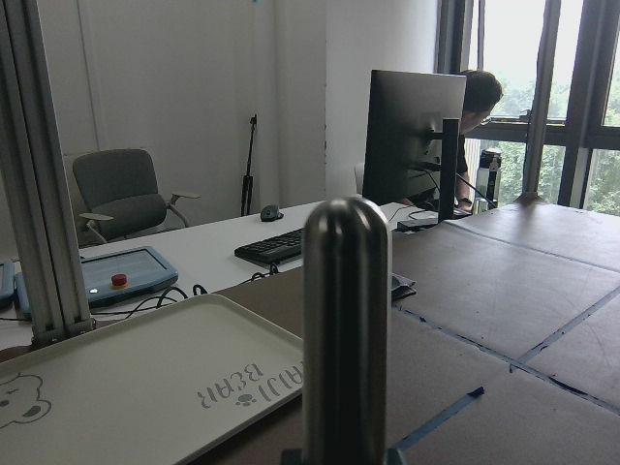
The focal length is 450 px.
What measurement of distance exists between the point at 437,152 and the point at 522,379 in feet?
2.902

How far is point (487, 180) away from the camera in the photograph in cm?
132.9

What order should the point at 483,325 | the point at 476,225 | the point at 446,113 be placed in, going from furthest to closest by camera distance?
the point at 446,113 → the point at 476,225 → the point at 483,325

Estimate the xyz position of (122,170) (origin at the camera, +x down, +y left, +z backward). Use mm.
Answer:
(-335, 980, -2351)

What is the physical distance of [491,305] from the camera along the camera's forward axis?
66.5cm

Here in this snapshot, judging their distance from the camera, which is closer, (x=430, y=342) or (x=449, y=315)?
(x=430, y=342)

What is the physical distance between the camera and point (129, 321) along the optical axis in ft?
1.972

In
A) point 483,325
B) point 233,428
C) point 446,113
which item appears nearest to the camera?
point 233,428

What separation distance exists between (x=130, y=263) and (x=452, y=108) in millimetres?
962

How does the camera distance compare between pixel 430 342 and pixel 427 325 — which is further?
pixel 427 325

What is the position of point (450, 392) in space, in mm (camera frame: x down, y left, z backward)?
(166, -147, -473)

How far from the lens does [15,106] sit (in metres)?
0.472

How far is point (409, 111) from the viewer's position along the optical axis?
1113 mm

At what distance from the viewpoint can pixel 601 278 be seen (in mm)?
754

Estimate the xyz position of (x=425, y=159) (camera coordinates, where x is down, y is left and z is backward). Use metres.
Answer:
(-0.207, -0.314, -1.230)

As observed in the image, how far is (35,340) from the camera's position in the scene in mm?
553

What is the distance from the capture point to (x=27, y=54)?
467 millimetres

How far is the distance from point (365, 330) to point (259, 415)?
0.367 m

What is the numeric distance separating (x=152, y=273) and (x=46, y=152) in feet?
1.725

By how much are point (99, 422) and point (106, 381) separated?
0.230 feet

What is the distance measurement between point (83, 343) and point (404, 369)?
39.2 centimetres

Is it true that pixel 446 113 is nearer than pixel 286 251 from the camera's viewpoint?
No

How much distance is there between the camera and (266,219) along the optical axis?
1.495 meters
